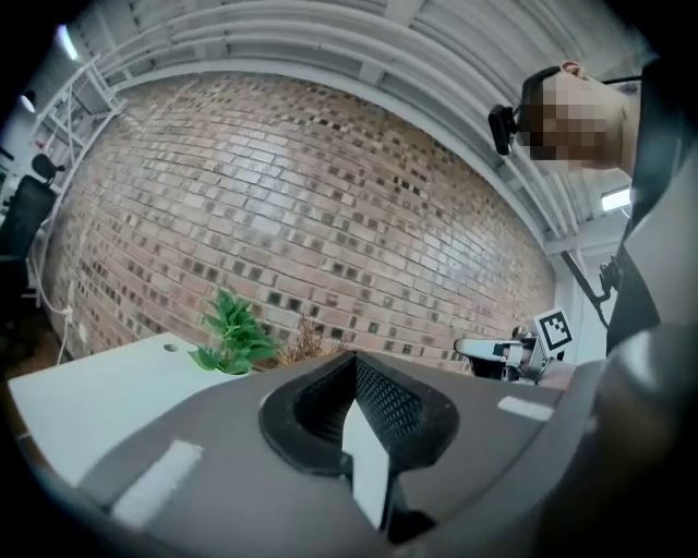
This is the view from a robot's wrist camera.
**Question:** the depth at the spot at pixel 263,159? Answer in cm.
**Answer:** 59.3

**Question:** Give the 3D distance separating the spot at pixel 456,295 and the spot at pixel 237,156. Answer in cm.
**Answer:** 129.7

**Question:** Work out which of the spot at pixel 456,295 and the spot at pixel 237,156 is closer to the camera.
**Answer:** spot at pixel 237,156

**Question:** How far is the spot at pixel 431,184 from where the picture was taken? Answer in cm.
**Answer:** 83.4

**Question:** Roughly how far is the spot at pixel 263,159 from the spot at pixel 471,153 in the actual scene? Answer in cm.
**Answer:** 157.0

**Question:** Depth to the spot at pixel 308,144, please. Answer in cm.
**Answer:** 65.4

